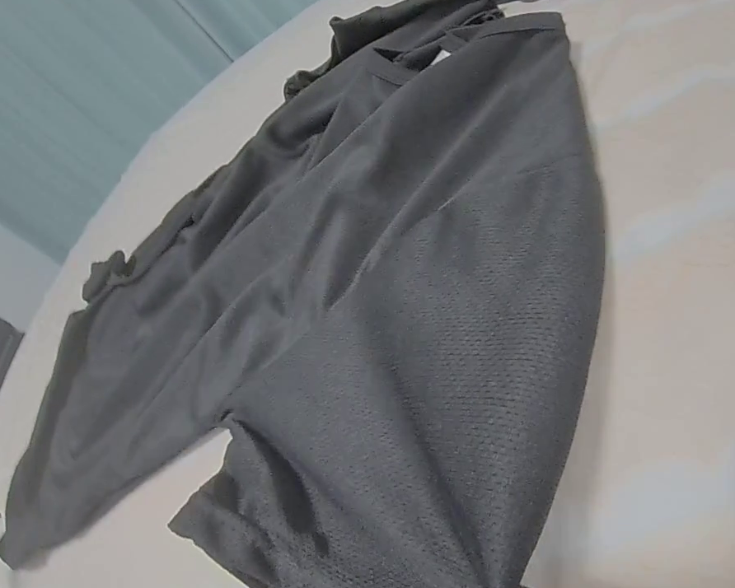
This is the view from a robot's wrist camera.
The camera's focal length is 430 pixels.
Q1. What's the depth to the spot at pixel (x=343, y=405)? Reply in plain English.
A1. The z-distance from the camera to the spot at pixel (x=343, y=405) is 13.7 cm.

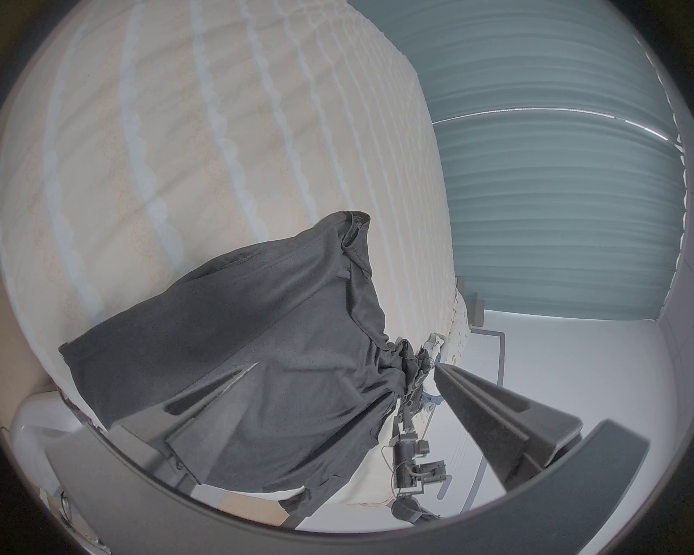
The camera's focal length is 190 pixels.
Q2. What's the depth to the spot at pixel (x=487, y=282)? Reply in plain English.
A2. The z-distance from the camera to the spot at pixel (x=487, y=282) is 147.8 cm.

